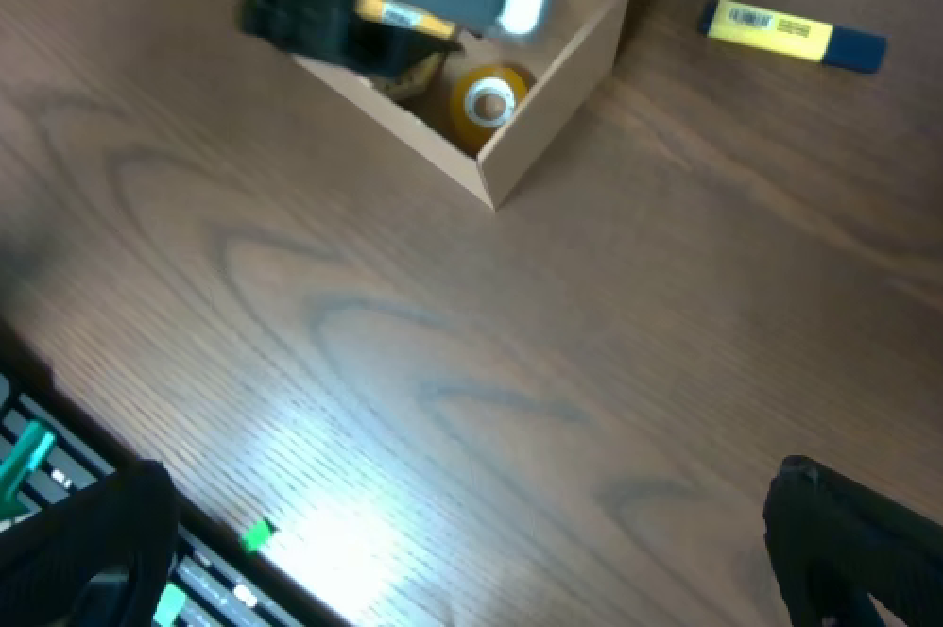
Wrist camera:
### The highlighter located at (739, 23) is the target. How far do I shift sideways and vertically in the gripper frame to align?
You'd move 18.4 centimetres right and 6.1 centimetres up.

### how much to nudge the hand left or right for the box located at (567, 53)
Approximately 5.5 centimetres right.

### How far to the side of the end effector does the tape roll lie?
1.8 centimetres right, approximately.

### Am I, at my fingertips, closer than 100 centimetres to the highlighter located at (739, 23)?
Yes

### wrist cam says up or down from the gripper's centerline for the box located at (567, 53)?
Needs to go up.

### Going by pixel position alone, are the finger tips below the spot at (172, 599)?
No.

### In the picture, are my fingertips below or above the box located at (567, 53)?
In the picture, the fingertips are below the box located at (567, 53).

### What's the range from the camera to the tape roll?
42.2 centimetres from the camera.

